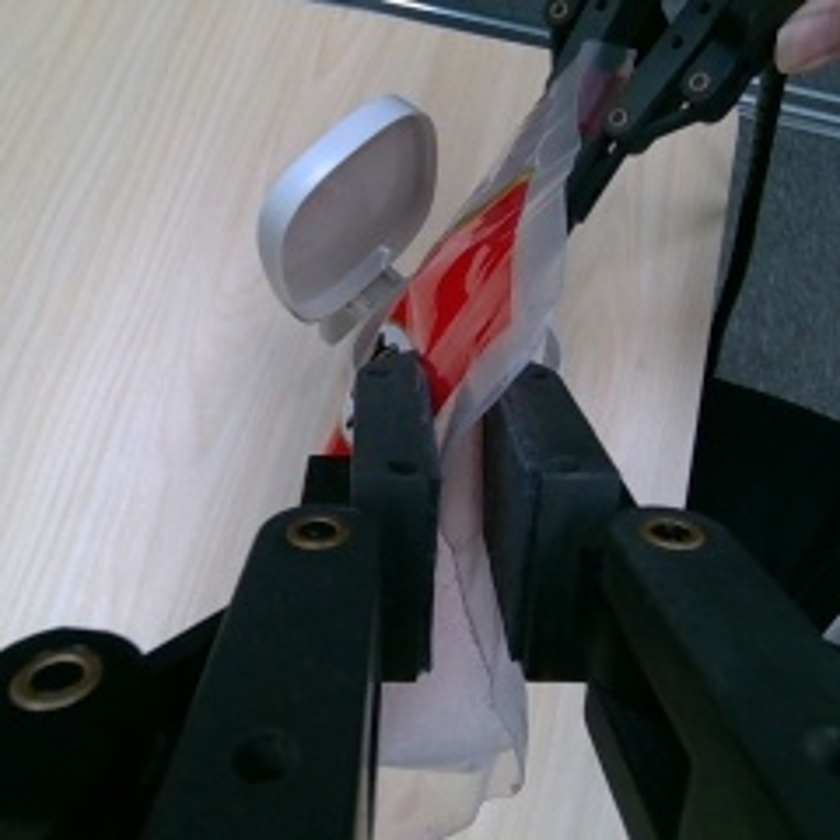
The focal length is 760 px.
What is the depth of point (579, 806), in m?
0.331
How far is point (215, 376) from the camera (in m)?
0.399
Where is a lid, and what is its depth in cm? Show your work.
Location: (348, 201)
Edges: (276, 297), (432, 141)
Size in pixels = sqrt((432 - 276)^2 + (297 - 141)^2) = 221 px
Physical size ≈ 7.5 cm
Depth = focal length * physical size / size in pixels = 760 * 7.5 / 221 = 25.8 cm
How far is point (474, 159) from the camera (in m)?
0.442
